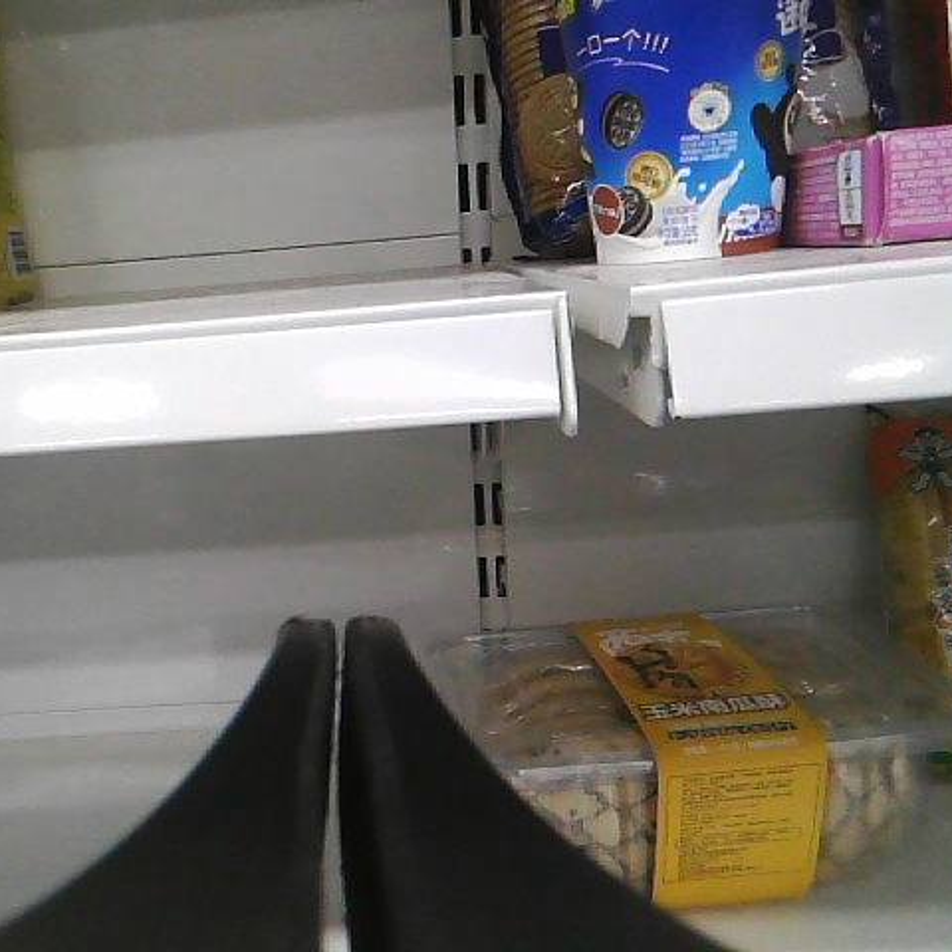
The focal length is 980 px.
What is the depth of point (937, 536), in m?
0.560
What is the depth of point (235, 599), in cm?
66.1
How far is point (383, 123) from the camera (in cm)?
59.1
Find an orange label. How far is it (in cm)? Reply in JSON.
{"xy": [705, 748], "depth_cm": 42.8}
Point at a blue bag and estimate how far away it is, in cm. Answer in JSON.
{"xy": [673, 118], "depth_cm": 34.8}
